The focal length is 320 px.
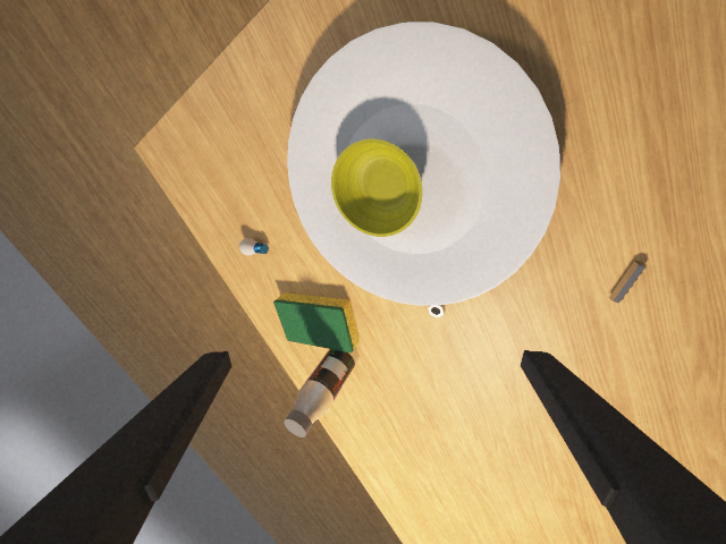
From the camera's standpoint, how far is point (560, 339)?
31.6 cm

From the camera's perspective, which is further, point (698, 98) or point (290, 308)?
point (290, 308)

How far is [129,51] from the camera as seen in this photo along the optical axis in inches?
56.61

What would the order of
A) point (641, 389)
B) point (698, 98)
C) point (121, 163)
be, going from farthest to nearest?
point (121, 163) → point (641, 389) → point (698, 98)

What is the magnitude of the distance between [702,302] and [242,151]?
45.3 centimetres

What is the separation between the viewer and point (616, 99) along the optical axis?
21.4cm

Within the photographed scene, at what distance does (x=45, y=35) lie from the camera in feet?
5.269

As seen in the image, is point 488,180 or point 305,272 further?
point 305,272

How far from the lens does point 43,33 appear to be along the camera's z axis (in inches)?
63.19

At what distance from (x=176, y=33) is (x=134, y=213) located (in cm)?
120.7

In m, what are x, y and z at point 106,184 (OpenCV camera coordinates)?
(-1.643, -0.562, 2.028)

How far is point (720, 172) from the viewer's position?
21.0cm

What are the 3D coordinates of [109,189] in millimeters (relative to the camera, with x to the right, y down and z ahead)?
(-1634, -530, 2043)

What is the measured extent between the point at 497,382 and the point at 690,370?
0.167m

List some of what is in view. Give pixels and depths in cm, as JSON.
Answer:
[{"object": "bottle", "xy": [320, 390], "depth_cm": 38.7}, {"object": "bulb", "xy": [252, 247], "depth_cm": 41.2}, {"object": "plate", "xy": [455, 149], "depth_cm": 26.6}, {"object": "sponge", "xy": [318, 321], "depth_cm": 42.0}, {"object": "bowl", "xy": [377, 187], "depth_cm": 30.9}, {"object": "nut", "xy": [435, 312], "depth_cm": 35.8}]

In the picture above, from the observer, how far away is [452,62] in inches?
8.98

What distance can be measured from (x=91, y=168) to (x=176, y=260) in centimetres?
75.5

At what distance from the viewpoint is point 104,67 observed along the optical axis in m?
1.547
